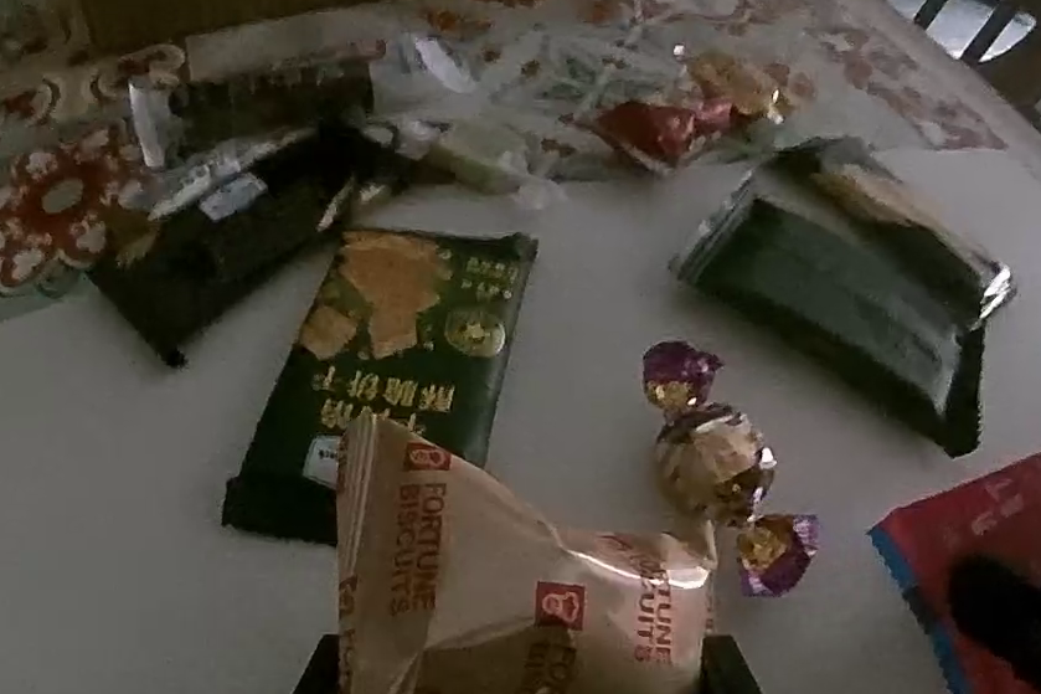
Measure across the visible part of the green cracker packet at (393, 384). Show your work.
Physical size: about 4.7 cm
Edges: (287, 358), (495, 409)
Apparent size = sqrt((495 - 287)^2 + (409 - 358)^2) = 214 px
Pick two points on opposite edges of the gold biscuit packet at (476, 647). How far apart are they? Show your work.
Physical size: about 5.1 cm
Edges: (340, 626), (697, 681)
Apparent size = sqrt((697 - 340)^2 + (681 - 626)^2) = 361 px
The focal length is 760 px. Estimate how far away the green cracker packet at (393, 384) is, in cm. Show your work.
Distance from the camera = focal length * physical size / apparent size = 760 * 4.7 / 214 = 16.7 cm
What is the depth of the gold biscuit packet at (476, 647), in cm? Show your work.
Distance from the camera = focal length * physical size / apparent size = 760 * 5.1 / 361 = 10.7 cm
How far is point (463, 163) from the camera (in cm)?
20.3
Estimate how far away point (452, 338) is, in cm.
16.7
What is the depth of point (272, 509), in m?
0.145
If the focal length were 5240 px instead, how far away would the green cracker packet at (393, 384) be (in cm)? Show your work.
Distance from the camera = focal length * physical size / apparent size = 5240 * 4.7 / 214 = 115.1 cm
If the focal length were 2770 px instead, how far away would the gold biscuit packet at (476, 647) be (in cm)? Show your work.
Distance from the camera = focal length * physical size / apparent size = 2770 * 5.1 / 361 = 39.1 cm
